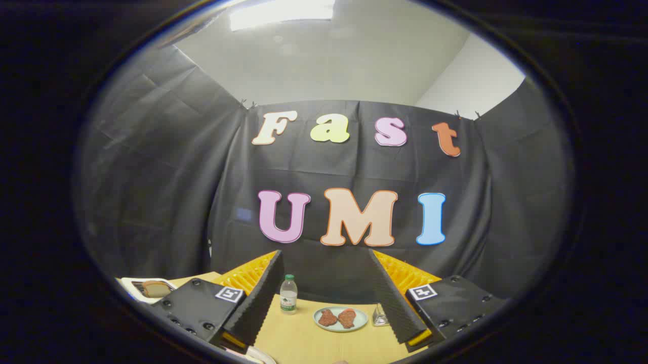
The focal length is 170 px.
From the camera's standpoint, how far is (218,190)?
2.743ft

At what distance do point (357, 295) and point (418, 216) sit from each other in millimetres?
545

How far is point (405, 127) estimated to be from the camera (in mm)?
913

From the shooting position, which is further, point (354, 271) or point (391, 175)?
point (391, 175)

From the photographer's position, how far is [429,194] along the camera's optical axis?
76.6cm

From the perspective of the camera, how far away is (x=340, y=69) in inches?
66.13

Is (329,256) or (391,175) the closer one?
(329,256)

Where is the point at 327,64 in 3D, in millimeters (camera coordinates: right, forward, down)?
(-15, 1596, -1895)

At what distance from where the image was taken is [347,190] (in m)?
0.799

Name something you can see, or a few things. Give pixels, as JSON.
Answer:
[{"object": "tan wooden table", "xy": [303, 339]}]

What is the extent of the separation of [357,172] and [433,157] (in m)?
0.480

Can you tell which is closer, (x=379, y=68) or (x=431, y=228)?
(x=431, y=228)

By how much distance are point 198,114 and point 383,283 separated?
1170 mm

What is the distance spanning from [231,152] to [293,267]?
87.9 centimetres

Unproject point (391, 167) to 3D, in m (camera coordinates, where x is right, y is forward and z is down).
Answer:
(0.337, 0.834, -0.131)

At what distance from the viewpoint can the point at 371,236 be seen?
0.720 metres

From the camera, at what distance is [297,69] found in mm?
1643

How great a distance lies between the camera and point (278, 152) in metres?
0.922
